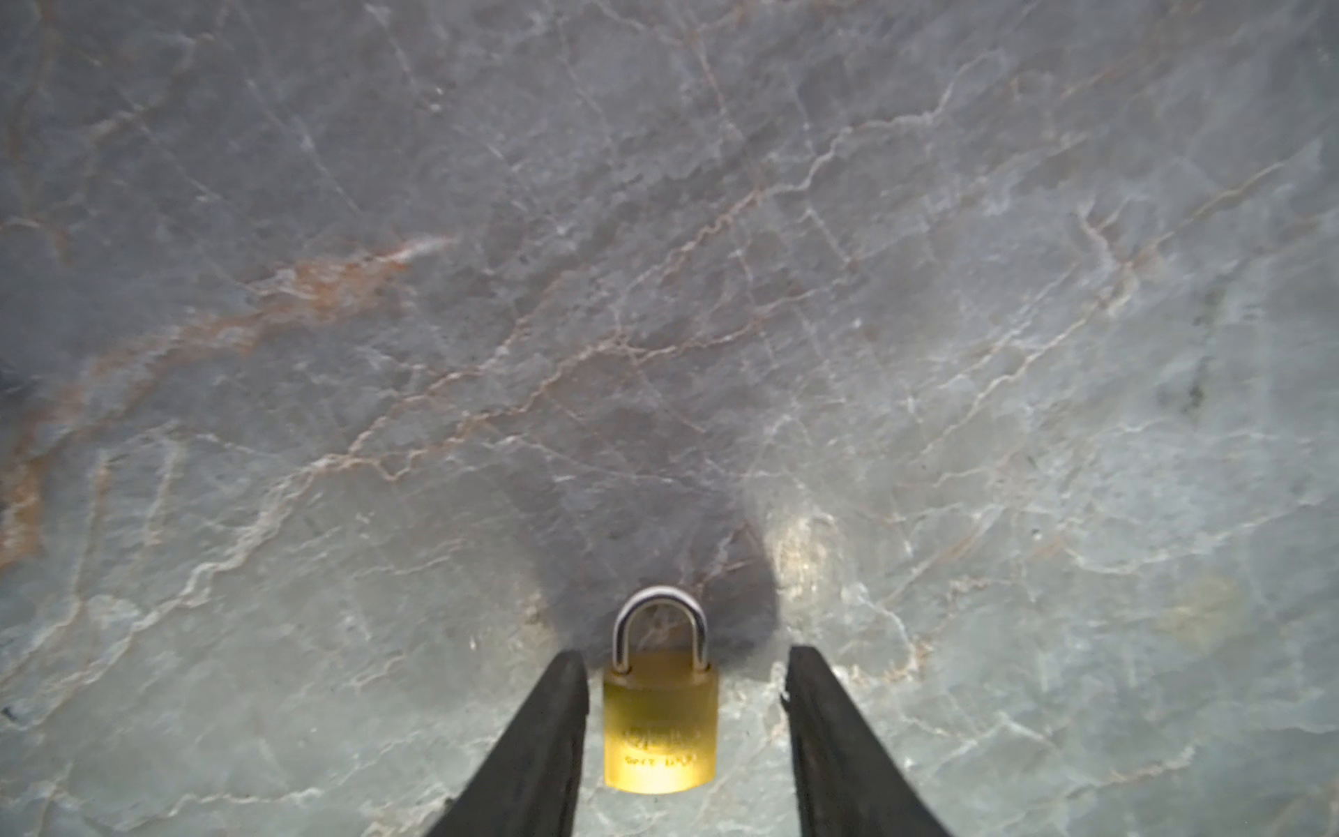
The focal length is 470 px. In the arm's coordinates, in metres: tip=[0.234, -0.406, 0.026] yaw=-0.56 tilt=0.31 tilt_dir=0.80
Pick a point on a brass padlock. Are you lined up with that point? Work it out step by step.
Brass padlock: at (660, 723)
Going straight down, the gripper lands at: (672, 663)
Offset right in the image ≈ -0.003 m
Offset up in the image ≈ -0.010 m
Image right, in the arm's axes = (cos(yaw), sin(yaw)) = (cos(-0.56), sin(-0.56)) = (0.847, -0.531)
Image up, in the arm's axes = (-sin(yaw), cos(yaw)) = (0.531, 0.847)
Move = offset right × image right + offset up × image up = -0.003 × (0.847, -0.531) + (-0.010) × (0.531, 0.847) = (-0.008, -0.007) m
New position = tip + move = (0.234, -0.406) + (-0.008, -0.007) = (0.226, -0.413) m
Length of the move = √((-0.008)² + (-0.007)²) = 0.011 m
Lined up (within 0.02 m)? 0.011 < 0.02, so yes
